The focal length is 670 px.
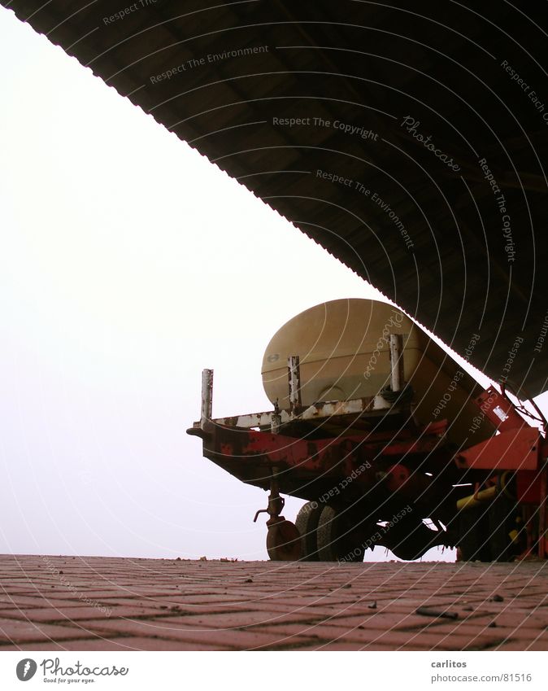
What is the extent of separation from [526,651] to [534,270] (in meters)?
11.4

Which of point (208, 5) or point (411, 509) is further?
point (411, 509)

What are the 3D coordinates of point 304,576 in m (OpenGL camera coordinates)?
(0.17, -1.32, -3.83)

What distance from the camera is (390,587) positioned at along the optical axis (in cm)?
311

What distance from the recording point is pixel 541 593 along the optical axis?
286cm

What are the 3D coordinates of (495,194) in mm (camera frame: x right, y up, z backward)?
(3049, 2070, -9211)

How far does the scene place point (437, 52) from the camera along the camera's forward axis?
7.07m

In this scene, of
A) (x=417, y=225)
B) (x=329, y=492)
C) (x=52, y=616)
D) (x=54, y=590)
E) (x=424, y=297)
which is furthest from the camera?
(x=424, y=297)

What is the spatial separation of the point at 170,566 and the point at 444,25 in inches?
225

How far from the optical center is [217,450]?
6652 mm

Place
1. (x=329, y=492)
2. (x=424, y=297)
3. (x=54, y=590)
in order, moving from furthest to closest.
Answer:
(x=424, y=297) > (x=329, y=492) > (x=54, y=590)

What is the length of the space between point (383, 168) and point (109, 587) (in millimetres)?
6950

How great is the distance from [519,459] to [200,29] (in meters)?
5.00

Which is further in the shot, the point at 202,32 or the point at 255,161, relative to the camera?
the point at 255,161

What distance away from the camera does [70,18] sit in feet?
18.9

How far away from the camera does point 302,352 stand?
787 cm

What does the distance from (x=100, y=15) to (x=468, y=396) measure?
6080 millimetres

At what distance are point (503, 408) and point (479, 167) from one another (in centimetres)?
306

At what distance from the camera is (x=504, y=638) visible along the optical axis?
167 centimetres

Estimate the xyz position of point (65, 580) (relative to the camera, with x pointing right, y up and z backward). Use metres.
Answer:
(-0.99, -1.12, -3.18)

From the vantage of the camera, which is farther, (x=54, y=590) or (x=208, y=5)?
(x=208, y=5)

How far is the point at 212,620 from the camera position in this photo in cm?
186

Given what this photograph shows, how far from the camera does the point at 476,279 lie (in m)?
11.6
